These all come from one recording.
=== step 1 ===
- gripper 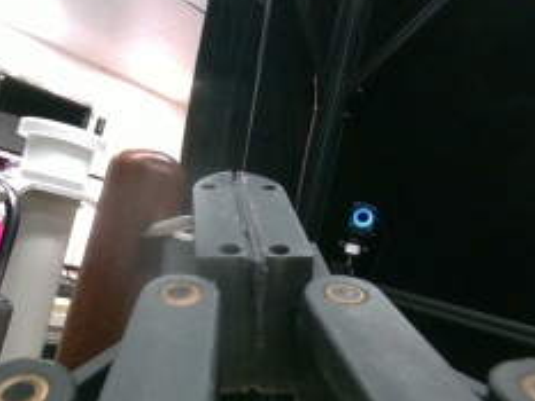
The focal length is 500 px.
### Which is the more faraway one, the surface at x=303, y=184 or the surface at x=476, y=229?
the surface at x=303, y=184

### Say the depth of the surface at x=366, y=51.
1.56 meters

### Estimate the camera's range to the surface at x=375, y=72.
1.54 meters

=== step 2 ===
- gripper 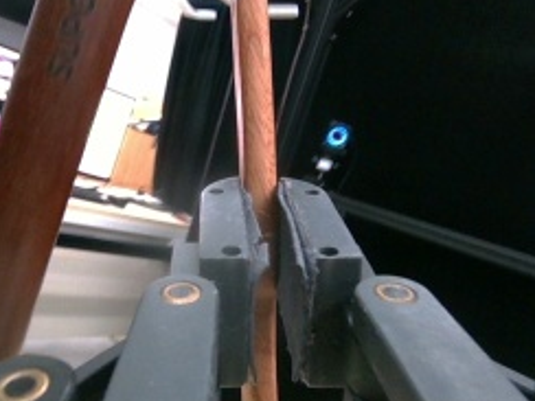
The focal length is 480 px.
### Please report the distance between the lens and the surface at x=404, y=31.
1.41 meters

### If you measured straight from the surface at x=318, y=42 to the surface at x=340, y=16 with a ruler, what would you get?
0.12 meters

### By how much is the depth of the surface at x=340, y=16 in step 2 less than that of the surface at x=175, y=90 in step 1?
3.51 meters

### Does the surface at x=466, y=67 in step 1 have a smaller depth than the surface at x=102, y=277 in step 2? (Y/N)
Y

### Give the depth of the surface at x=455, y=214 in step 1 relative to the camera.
1.34 meters

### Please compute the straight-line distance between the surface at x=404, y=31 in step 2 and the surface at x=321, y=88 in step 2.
0.29 meters

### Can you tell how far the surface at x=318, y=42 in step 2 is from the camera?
1.46 meters

